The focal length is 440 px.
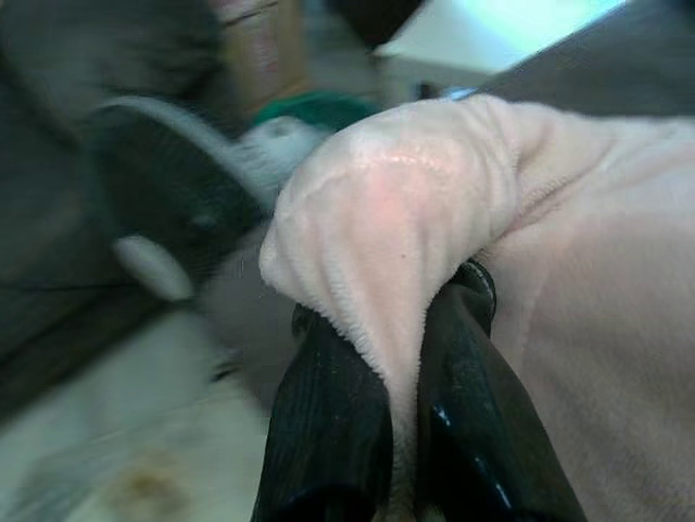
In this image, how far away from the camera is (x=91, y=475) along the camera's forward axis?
0.81m

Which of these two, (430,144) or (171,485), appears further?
(171,485)

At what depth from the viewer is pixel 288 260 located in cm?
6.6

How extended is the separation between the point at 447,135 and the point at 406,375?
0.05 m

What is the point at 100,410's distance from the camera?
0.87 m

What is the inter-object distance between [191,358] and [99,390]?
7.53 inches

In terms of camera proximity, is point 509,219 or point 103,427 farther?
point 103,427

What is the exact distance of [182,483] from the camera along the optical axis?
795mm

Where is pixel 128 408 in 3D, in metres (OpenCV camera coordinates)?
(-0.434, 0.299, 0.869)

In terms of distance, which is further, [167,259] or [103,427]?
[103,427]

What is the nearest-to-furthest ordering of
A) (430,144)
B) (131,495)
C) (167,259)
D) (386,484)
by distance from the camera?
(386,484) < (430,144) < (167,259) < (131,495)

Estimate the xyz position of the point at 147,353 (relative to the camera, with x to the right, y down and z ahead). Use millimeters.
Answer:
(-425, 204, 930)

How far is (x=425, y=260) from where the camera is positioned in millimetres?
68

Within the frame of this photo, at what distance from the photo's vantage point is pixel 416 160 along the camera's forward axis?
0.07 metres

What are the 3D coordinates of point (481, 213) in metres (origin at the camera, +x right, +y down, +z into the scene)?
(0.025, -0.008, 0.083)

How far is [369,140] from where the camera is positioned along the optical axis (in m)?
0.07

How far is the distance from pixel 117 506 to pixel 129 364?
0.862 ft

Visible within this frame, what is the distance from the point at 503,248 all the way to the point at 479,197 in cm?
1.7

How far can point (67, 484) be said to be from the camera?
80.6cm

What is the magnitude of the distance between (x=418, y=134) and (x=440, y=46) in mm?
935

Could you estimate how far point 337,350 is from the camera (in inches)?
2.37

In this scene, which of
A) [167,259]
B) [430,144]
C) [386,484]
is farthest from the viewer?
[167,259]

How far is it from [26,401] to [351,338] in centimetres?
101.5
